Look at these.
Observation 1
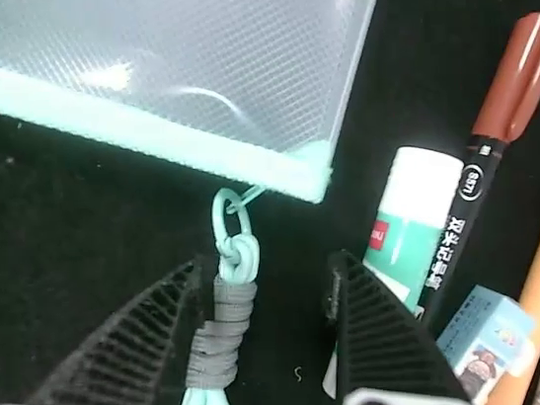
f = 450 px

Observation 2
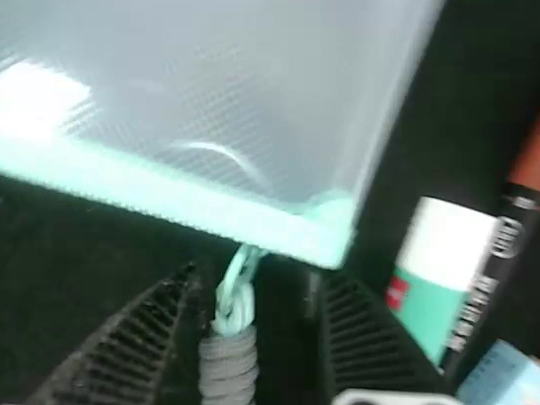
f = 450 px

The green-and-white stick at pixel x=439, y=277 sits 124 millimeters from the camera.
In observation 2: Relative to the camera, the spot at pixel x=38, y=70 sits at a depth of 122 millimeters.
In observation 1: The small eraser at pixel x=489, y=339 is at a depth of 146 millimeters.
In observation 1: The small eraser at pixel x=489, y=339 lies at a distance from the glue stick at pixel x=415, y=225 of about 46 millimeters.
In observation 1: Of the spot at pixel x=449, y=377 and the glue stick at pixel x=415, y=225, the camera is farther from the glue stick at pixel x=415, y=225.
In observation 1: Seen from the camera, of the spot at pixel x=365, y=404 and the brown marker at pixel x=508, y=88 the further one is the brown marker at pixel x=508, y=88.
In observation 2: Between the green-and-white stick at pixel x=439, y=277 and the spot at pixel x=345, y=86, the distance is 60 millimeters.
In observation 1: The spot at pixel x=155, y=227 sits 145 millimeters from the camera.
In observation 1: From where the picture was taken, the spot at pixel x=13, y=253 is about 140 millimeters away.
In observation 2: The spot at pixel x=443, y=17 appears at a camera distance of 133 millimeters.
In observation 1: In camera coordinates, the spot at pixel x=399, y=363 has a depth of 90 millimeters.
